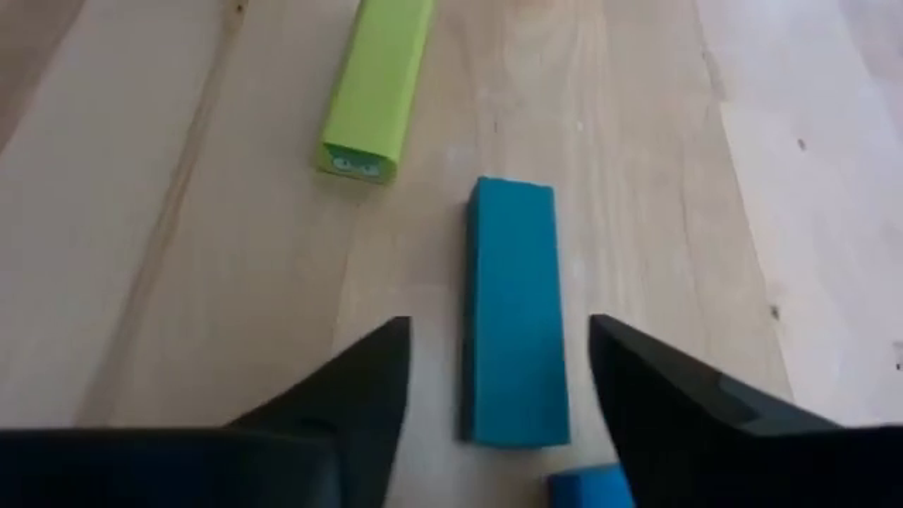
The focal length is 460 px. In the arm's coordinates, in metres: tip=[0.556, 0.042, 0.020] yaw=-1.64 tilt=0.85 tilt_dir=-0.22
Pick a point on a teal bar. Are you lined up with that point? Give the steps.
Teal bar: at (515, 311)
Spot straight below the gripper: (491, 342)
Offset right in the image ≈ 0.006 m
Offset up in the image ≈ 0.008 m
Image right, in the arm's axes = (cos(yaw), sin(yaw)) = (cos(-1.64), sin(-1.64)) = (-0.069, -0.998)
Image up, in the arm's axes = (-sin(yaw), cos(yaw)) = (0.998, -0.069)
Move = offset right × image right + offset up × image up = 0.006 × (-0.069, -0.998) + 0.008 × (0.998, -0.069) = (0.008, -0.007) m
New position = tip + move = (0.556, 0.042) + (0.008, -0.007) = (0.564, 0.035) m
Distance to move = √(0.008² + (-0.007)²) = 0.011 m
Lined up (within 0.02 m)? 0.011 < 0.02, so yes
